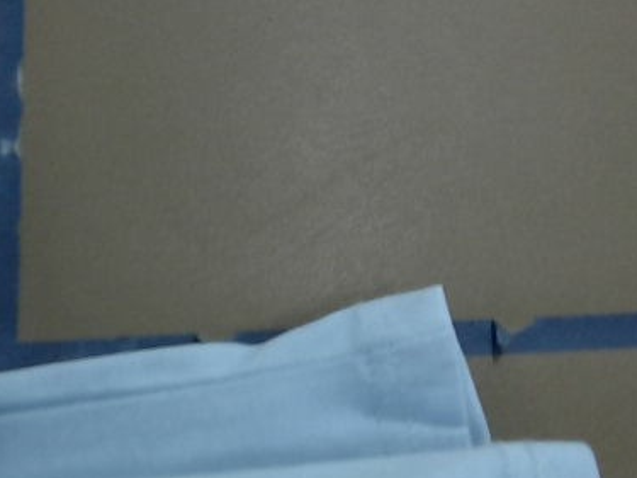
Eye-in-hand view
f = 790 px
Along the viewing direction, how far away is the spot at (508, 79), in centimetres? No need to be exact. 25 centimetres.
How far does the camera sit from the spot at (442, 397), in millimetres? 191 millimetres.
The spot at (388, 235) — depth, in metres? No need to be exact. 0.22 metres.
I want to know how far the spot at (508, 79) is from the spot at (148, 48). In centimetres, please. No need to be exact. 11 centimetres.
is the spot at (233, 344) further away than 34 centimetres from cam No.
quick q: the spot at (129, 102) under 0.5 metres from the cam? Yes.
